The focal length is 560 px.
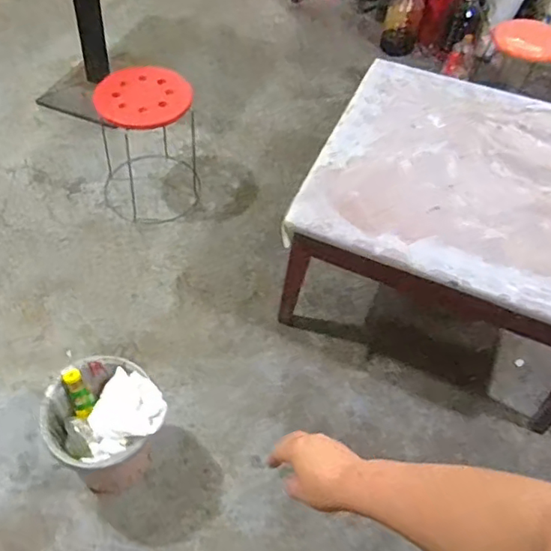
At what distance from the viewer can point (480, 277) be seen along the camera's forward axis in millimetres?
1262

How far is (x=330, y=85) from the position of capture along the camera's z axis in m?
2.50

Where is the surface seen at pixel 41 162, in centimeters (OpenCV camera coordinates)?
(-92.7, -44.8, 208.6)

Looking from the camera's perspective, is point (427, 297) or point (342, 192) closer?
point (342, 192)

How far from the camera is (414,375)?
63.72 inches

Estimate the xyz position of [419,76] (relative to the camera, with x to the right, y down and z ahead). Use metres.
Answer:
(0.450, -0.633, 1.778)

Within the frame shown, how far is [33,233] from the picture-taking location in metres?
1.80

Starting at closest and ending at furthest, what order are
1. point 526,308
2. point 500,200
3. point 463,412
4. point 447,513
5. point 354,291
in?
point 447,513 < point 526,308 < point 500,200 < point 463,412 < point 354,291

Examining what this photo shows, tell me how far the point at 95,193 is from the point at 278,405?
3.423 ft

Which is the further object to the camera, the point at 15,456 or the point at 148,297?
the point at 148,297

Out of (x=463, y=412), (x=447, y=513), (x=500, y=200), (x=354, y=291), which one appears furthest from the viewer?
(x=354, y=291)

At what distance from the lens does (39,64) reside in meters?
2.39

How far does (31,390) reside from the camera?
1.50 m

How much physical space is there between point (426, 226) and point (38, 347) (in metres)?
1.13

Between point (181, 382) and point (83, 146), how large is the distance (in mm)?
1156

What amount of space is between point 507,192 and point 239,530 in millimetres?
1016

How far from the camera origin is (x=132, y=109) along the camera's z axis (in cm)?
163.1

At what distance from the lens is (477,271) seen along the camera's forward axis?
126.4 cm

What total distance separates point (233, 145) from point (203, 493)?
51.04 inches

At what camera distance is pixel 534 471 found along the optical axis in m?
1.52

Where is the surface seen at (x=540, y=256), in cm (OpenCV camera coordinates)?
(60.9, -5.0, 137.4)

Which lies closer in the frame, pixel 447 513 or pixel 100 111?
pixel 447 513

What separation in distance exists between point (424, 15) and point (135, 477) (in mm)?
2376
